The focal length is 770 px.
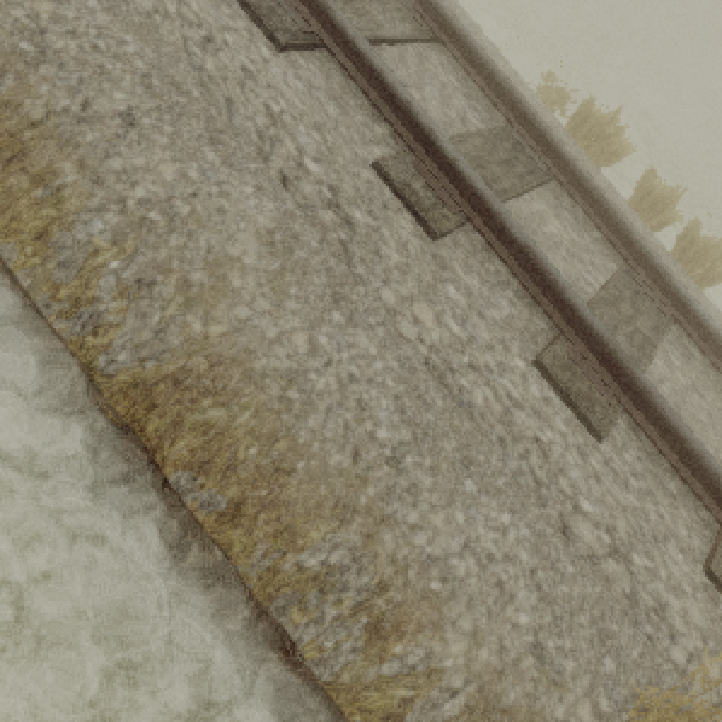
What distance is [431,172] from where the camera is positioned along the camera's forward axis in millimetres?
4510

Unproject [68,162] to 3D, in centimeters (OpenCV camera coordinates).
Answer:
(-127, -88, 339)

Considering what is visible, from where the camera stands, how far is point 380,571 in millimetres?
3243

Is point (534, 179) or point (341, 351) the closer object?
point (341, 351)

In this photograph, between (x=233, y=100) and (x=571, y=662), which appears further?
(x=233, y=100)

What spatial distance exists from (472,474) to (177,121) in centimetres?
221

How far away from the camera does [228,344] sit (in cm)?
333

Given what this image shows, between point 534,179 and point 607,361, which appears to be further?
point 534,179

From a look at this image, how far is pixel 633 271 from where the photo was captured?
222 inches

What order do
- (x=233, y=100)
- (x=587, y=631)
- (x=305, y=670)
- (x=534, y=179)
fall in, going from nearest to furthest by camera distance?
(x=305, y=670)
(x=587, y=631)
(x=233, y=100)
(x=534, y=179)

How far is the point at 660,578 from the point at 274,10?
378 cm

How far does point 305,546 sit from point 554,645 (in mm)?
1179

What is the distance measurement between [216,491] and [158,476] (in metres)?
0.26

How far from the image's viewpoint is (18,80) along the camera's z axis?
3.43m

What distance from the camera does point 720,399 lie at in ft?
17.9

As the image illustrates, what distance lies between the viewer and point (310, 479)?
3274 millimetres

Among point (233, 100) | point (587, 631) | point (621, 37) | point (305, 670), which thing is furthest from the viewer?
point (621, 37)

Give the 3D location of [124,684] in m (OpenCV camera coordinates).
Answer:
(-0.94, 1.29, 3.26)

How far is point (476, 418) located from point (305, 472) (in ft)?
3.36

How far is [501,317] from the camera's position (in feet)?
13.9

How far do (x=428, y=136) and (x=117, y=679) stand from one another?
10.5 ft

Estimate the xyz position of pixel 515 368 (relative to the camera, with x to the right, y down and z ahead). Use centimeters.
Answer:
(83, 3, 408)

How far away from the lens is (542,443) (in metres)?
3.94
